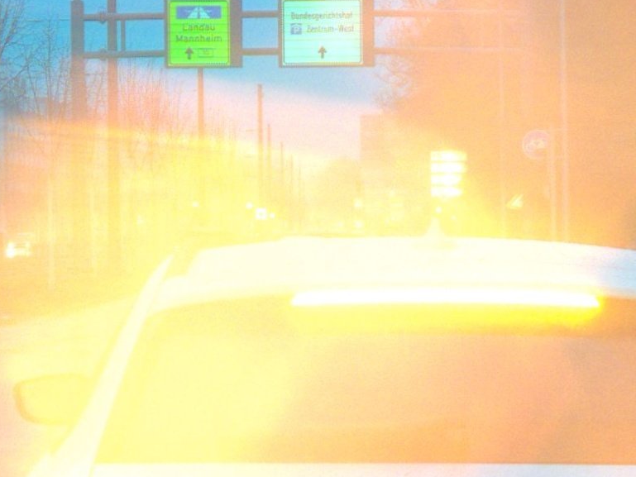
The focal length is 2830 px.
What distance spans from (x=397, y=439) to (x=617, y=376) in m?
0.39

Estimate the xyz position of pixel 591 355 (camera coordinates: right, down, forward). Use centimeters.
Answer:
(47, 20, 484)

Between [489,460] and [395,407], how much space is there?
19 cm

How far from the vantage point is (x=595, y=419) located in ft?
16.0

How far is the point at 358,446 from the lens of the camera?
4.89m

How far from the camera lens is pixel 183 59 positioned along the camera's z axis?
6938cm

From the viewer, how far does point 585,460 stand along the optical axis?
4.89 metres

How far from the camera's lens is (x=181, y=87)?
69442mm

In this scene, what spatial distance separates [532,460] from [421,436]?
0.20 metres

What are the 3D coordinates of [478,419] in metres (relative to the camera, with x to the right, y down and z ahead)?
(0.28, 0.31, 4.91)

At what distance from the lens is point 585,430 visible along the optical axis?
4.89 metres

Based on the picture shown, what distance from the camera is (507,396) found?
4.91 metres

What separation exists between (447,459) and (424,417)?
0.27ft

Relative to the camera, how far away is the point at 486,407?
4896 mm

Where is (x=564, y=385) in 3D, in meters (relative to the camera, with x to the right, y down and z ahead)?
(0.43, 0.25, 4.91)

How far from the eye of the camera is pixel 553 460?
192 inches

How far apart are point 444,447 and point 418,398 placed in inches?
3.9
